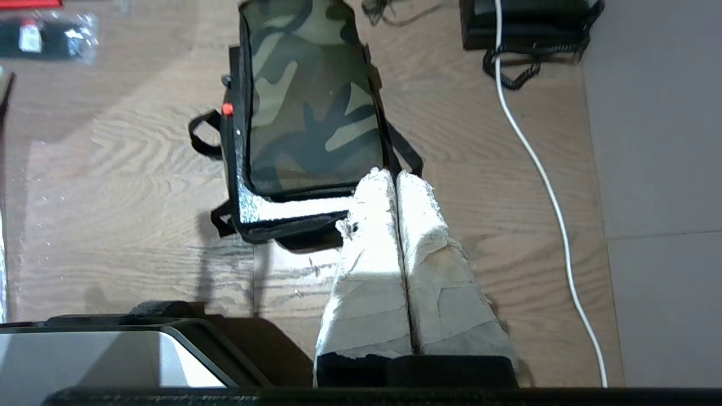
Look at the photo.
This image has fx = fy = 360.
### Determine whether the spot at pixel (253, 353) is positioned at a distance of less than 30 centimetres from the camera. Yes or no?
No

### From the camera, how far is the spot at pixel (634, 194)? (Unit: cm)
54.1 centimetres.

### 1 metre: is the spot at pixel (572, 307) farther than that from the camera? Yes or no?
No

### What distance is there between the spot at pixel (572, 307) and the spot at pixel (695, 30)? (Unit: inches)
Straight line: 16.6 inches.

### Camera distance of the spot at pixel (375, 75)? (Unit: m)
I'd estimate 0.681 metres.

